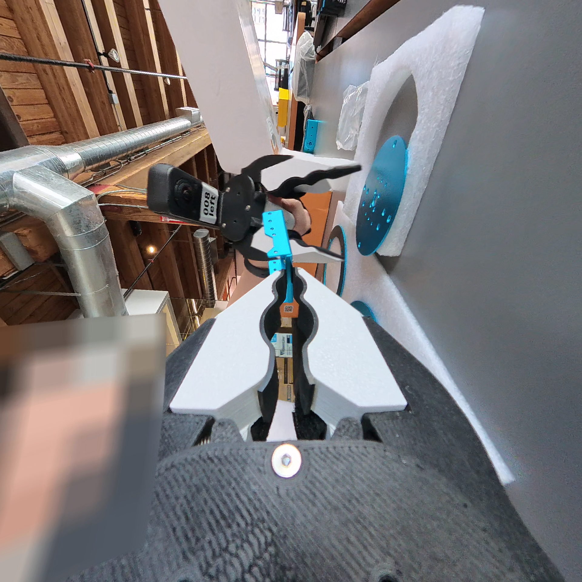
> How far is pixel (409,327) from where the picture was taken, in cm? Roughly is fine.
14
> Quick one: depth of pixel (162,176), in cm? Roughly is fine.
21
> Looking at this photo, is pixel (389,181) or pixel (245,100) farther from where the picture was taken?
pixel (245,100)
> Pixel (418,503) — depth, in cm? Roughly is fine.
4
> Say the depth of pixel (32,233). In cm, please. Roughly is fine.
198
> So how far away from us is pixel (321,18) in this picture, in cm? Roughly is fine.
57
